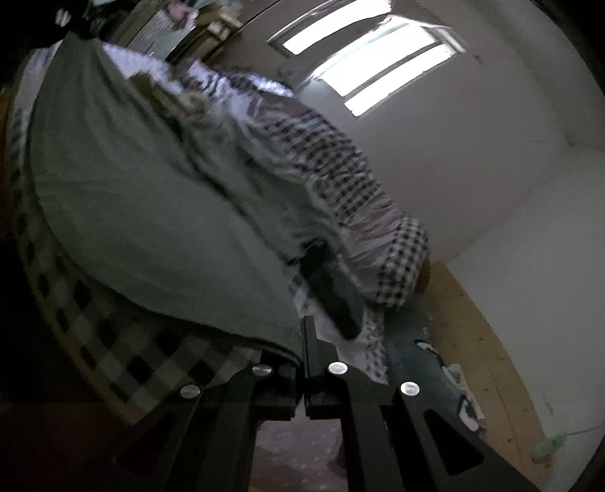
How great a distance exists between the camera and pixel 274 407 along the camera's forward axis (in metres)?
0.067

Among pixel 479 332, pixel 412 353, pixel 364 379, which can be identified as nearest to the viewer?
pixel 364 379

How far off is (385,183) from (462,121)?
75.5 cm

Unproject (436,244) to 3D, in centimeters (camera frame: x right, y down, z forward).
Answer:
(93.7, -12.2, 138.2)

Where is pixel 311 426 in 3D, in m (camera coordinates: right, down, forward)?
(0.019, 0.241, 0.281)

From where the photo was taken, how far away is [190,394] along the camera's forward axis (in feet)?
0.209

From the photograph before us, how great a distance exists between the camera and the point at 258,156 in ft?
2.331

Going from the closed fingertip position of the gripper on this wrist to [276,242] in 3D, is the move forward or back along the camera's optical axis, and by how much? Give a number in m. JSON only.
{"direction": "forward", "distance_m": 0.385}

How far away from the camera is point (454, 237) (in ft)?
4.362

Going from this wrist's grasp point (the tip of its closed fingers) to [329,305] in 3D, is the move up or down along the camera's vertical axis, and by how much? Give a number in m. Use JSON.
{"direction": "down", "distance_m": 0.065}

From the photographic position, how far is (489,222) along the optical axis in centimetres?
120.9

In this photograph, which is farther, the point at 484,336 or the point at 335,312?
the point at 484,336

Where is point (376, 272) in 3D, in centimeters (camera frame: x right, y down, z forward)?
(29.1, 3.7, 83.3)

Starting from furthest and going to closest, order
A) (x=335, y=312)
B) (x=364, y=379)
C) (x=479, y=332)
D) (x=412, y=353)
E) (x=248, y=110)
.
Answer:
(x=248, y=110), (x=479, y=332), (x=412, y=353), (x=335, y=312), (x=364, y=379)

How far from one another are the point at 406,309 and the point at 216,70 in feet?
5.354

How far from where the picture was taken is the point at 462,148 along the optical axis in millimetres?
1110

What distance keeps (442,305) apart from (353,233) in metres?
0.643

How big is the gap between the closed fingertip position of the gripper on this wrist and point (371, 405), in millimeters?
73

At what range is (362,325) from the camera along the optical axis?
56.1 centimetres

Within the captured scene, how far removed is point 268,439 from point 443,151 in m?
1.639

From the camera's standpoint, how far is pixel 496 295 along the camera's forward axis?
832 mm

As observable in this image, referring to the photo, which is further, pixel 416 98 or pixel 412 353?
pixel 416 98

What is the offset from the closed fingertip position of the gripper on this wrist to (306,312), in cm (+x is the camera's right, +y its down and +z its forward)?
(1.6, 6.8, 35.2)

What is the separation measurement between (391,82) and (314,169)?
3.478 feet

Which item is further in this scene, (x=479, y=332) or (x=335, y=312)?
(x=479, y=332)

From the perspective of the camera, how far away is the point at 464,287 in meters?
1.077

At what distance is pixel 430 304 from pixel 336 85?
1561mm
